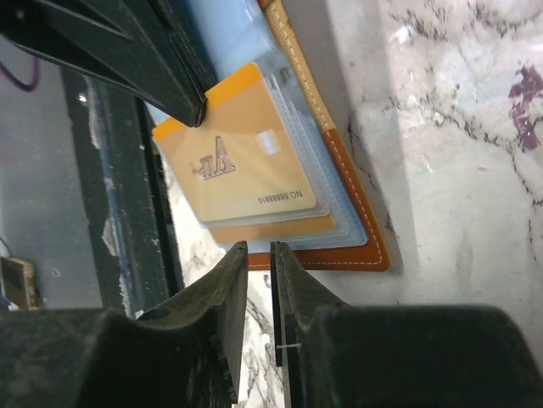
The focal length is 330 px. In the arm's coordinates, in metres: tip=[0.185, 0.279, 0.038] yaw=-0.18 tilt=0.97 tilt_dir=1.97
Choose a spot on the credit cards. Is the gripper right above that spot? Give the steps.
Credit cards: pixel (246, 161)
Going straight down, the gripper lands at: (272, 246)
Offset right in the image ≈ 0.004 m
Offset up in the image ≈ 0.038 m
Image right, in the arm's axes = (cos(yaw), sin(yaw)) = (cos(-0.18), sin(-0.18)) = (0.984, -0.179)
Image up, in the arm's axes = (-sin(yaw), cos(yaw)) = (0.179, 0.984)
Move = offset right * image right + offset up * image up = 0.004 * (0.984, -0.179) + 0.038 * (0.179, 0.984) = (0.011, 0.037) m
Goal = tip + move = (0.185, 0.279) + (0.011, 0.037) = (0.196, 0.316) m
Distance to move = sqrt(0.011^2 + 0.037^2) = 0.039 m
Lined up (within 0.02 m)? 0.039 >= 0.02, so no
